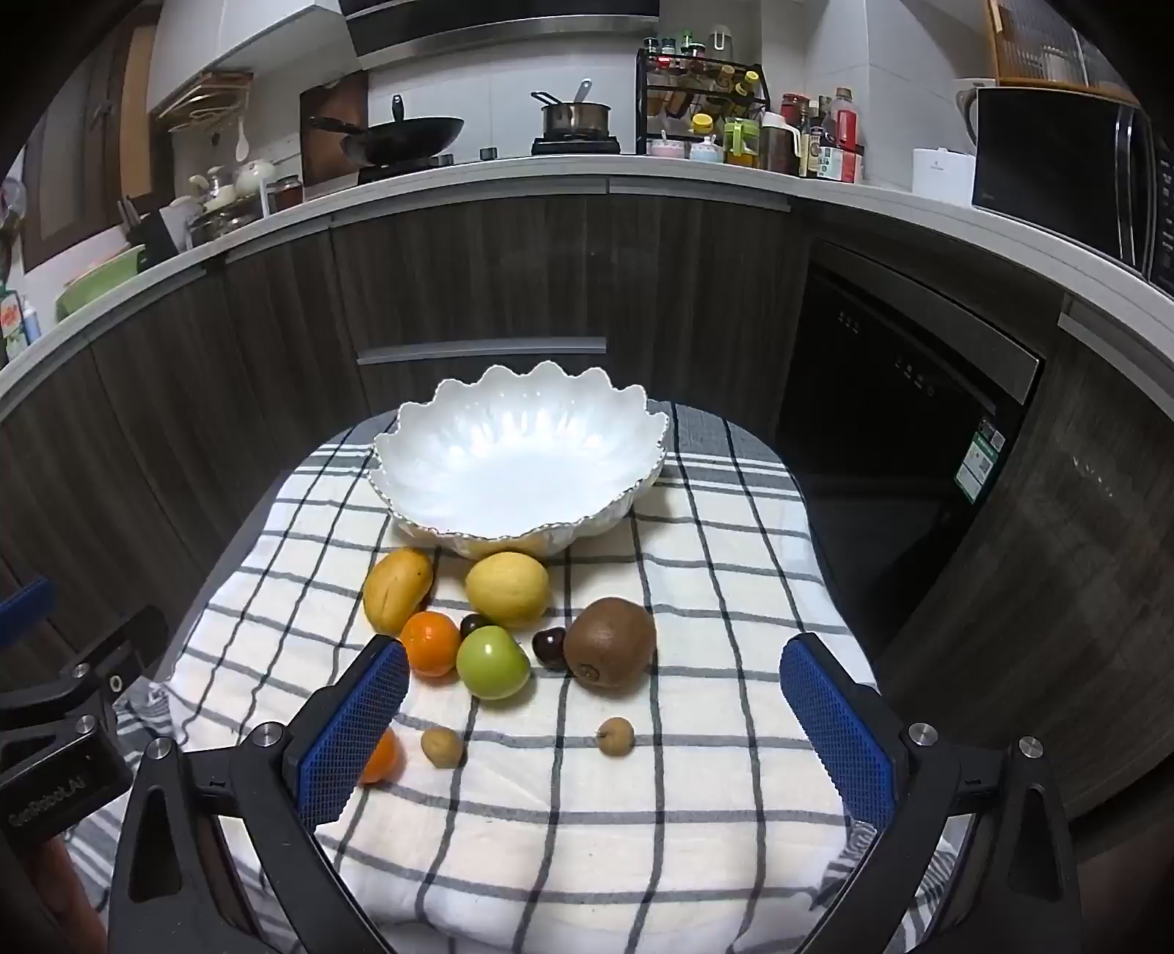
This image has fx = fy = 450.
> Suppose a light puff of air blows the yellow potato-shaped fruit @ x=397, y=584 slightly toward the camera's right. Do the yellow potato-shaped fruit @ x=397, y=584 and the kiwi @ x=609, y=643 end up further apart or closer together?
Closer together.
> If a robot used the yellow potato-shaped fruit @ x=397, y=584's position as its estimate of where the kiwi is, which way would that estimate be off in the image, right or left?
Left.
